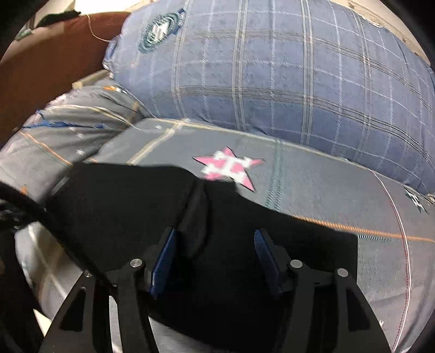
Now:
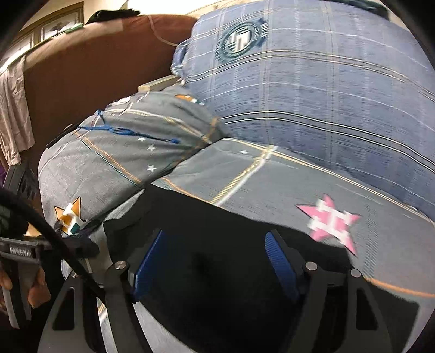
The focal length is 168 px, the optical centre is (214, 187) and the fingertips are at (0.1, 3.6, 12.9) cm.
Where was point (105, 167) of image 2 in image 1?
[43, 156]
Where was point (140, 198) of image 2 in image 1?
[68, 174]
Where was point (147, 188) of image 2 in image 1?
[74, 165]
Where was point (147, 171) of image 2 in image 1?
[76, 154]
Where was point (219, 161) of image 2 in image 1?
[135, 137]
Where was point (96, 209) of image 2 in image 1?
[38, 193]
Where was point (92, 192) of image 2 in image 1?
[34, 179]
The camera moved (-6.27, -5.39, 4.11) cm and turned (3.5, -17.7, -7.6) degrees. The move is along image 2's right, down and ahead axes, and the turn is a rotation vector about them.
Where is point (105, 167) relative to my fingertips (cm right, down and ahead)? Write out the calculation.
In image 1: (43, 156)
Lens distortion: too large to triangulate
Estimated depth ≈ 26.9 cm
Right of the camera ≈ -21.0 cm
Down from the camera ≈ -3.8 cm
Offset = (right, down, depth) − fingertips = (-21.0, -3.8, 26.9) − (0.1, 3.6, 12.9) = (-21.1, -7.4, 14.0) cm
Would closing now pinch that exact spot? no
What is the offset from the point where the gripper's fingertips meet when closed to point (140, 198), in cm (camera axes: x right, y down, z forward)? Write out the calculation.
In image 1: (68, 174)
Lens distortion: too large to triangulate
Estimated depth ≈ 24.1 cm
Right of the camera ≈ -11.6 cm
Down from the camera ≈ 1.8 cm
Offset = (right, down, depth) − fingertips = (-11.6, 1.8, 24.1) − (0.1, 3.6, 12.9) = (-11.7, -1.8, 11.2) cm
Would closing now pinch that exact spot? no
